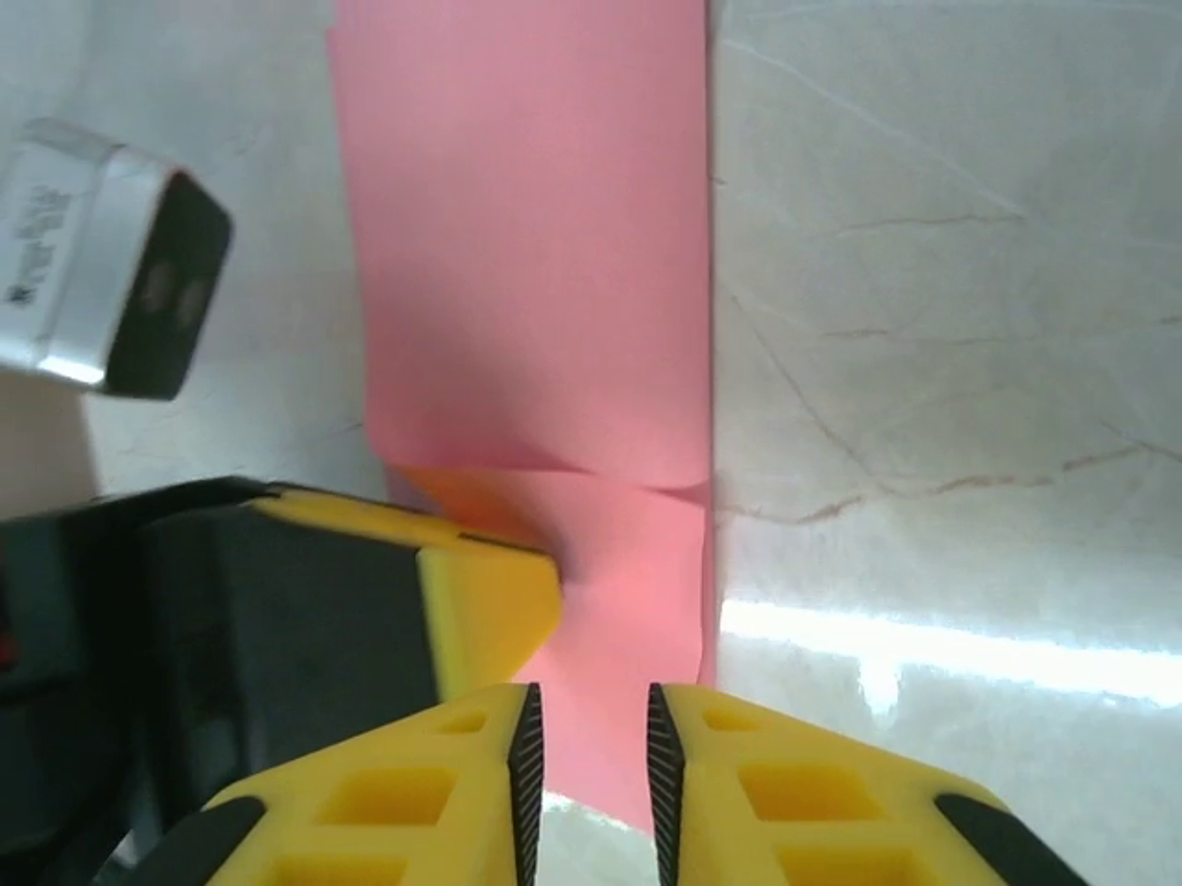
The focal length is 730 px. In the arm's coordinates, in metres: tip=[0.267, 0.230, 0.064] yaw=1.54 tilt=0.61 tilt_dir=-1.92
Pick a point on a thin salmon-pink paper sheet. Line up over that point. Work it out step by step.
Thin salmon-pink paper sheet: at (523, 137)
Spot straight below the gripper: (759, 559)
Offset right in the picture ≈ -0.052 m
Offset up in the picture ≈ 0.078 m
Picture right, in the arm's axes = (cos(yaw), sin(yaw)) = (cos(1.54), sin(1.54)) = (0.031, 1.000)
Picture up, in the arm's axes = (-sin(yaw), cos(yaw)) = (-1.000, 0.031)
Move = offset right × picture right + offset up × picture up = -0.052 × (0.031, 1.000) + 0.078 × (-1.000, 0.031) = (-0.080, -0.050) m
Target = tip + move = (0.267, 0.230) + (-0.080, -0.050) = (0.187, 0.180) m
Distance to move = √((-0.080)² + (-0.050)²) = 0.094 m
Already lined up (within 0.02 m)? 0.094 ≥ 0.02, so no
